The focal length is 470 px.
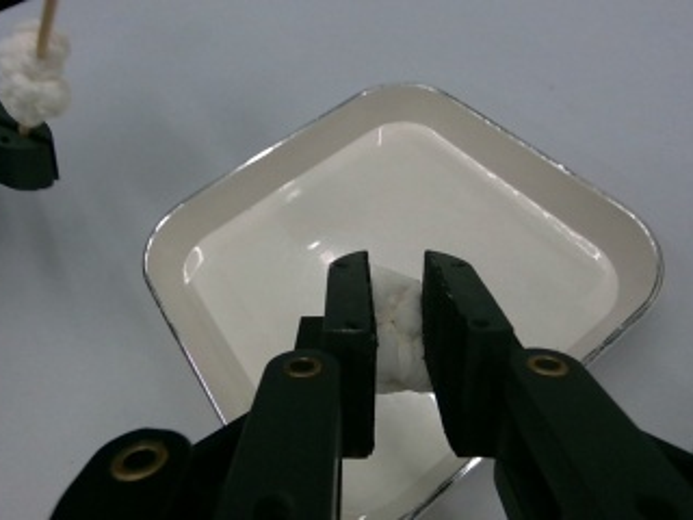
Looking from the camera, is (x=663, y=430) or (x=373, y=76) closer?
(x=663, y=430)

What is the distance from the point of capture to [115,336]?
0.19 meters

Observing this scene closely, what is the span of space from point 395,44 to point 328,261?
0.502ft

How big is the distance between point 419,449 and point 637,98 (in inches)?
7.33

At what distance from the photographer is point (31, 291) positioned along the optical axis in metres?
0.21

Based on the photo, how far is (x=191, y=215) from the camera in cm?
20.3

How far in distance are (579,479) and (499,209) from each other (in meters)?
0.15

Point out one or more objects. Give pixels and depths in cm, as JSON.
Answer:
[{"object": "tray", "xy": [644, 254], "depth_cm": 15.1}]

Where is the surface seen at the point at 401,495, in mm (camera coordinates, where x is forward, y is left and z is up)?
(137, -16, -69)

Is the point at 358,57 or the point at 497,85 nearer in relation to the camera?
the point at 497,85

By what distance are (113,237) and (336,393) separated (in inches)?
7.75

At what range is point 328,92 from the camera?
257 mm

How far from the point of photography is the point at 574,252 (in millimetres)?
172

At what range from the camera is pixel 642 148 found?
19.5cm

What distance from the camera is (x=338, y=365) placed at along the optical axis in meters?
0.07

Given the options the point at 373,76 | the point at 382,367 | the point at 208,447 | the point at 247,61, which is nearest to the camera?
the point at 208,447

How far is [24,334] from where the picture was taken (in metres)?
0.20

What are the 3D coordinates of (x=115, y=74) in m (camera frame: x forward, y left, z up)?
(0.310, 0.151, 0.121)
